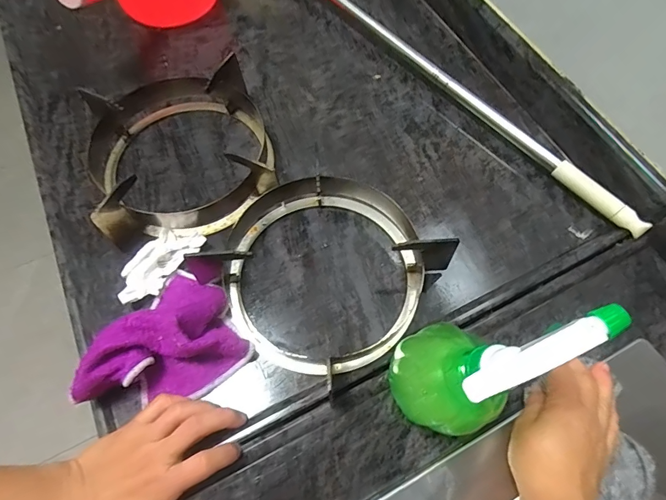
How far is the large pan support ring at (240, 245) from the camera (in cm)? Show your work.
Endpoints: (238, 219), (408, 328)
Real size ≈ 20.1 cm
Size in pixels = √((408 − 238)² + (328 − 219)²) = 202 px
Focal length ≈ 400 px
Depth = focal length × real size / size in pixels = 400 × 20.1 / 202 = 39.8 cm
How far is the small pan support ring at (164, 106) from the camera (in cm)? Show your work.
Endpoints: (89, 175), (266, 132)
Real size ≈ 20.8 cm
Size in pixels = √((266 − 89)² + (175 − 132)²) = 182 px
Depth = focal length × real size / size in pixels = 400 × 20.8 / 182 = 45.7 cm
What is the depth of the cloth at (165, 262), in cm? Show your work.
Endpoints: (192, 232), (125, 304)
Real size ≈ 10.3 cm
Size in pixels = √((192 − 125)² + (304 − 232)²) = 98 px
Depth = focal length × real size / size in pixels = 400 × 10.3 / 98 = 42.0 cm
